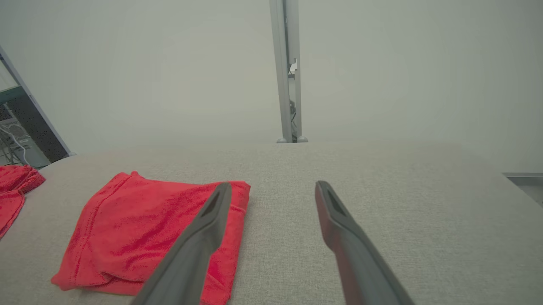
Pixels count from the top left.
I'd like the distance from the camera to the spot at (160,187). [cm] That's 28.0cm.
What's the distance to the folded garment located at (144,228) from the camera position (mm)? Somewhere near 242mm.
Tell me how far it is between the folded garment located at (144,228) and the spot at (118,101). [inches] About 29.6in apart.
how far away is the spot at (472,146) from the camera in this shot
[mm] Roughly 690mm from the viewpoint.
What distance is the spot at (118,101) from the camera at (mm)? Its depth is about 774mm.
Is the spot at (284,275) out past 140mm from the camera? yes
